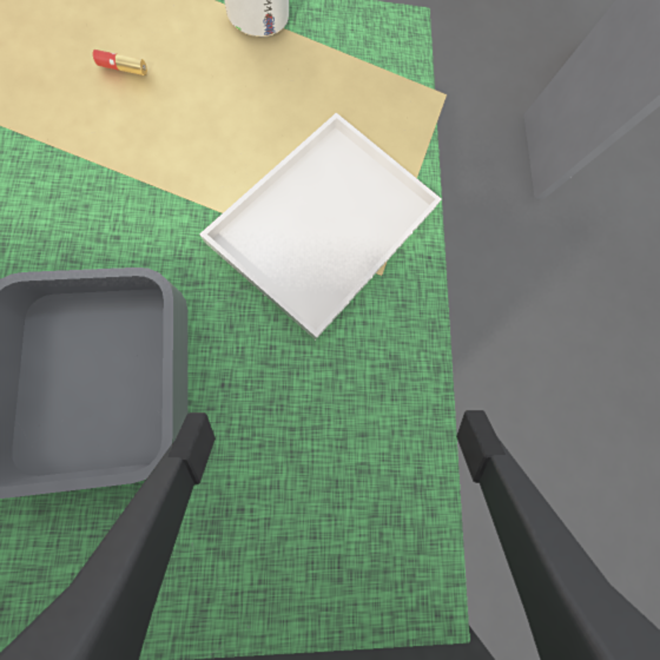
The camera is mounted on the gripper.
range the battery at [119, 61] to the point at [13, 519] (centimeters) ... 45.0
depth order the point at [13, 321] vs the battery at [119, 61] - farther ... battery at [119, 61]
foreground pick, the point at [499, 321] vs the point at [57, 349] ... point at [57, 349]
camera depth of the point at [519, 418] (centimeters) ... 110.5
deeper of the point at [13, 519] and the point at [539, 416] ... point at [539, 416]
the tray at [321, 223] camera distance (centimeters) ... 34.0
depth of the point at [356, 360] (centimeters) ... 31.7
